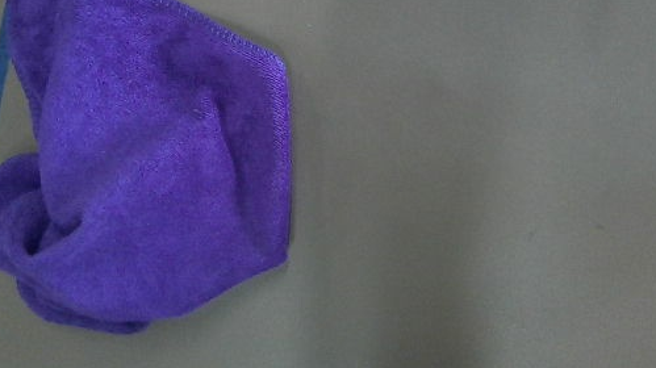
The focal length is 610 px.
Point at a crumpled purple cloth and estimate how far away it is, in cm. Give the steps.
Pixel: (141, 175)
Edges: (34, 137), (291, 169)
Apparent size = sqrt((291 - 34)**2 + (169 - 137)**2) = 259 px
Real size ~ 12.8 cm
Depth = focal length * real size / apparent size = 610 * 12.8 / 259 = 30.1 cm
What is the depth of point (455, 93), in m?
0.31
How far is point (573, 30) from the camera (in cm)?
30.0
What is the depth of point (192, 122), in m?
0.31
